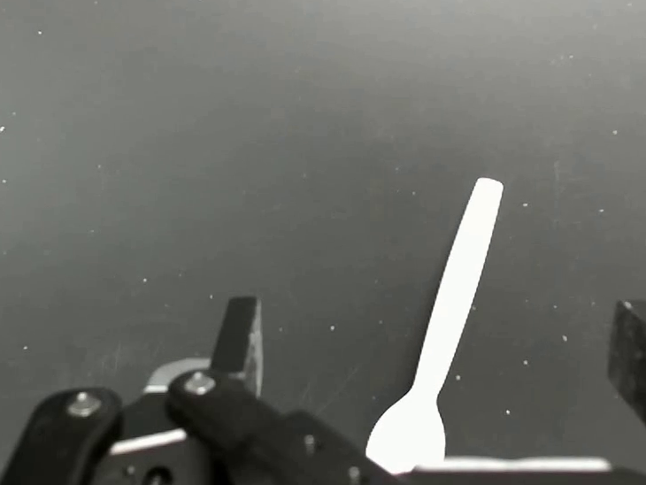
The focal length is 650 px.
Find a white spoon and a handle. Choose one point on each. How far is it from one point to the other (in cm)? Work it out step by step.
White spoon: at (409, 438), depth ≈ 27.6 cm
Handle: at (476, 227), depth ≈ 25.7 cm
Gap in the image plane ≈ 9.2 cm
Depth gap = 27.6 - 25.7 = 1.9 cm
Total distance = sqrt(gap in the image plane^2 + depth gap^2) = sqrt(9.2^2 + 1.9^2) = 9.4 cm
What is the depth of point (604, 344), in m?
0.262
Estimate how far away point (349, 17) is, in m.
0.245
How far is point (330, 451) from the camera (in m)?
0.090
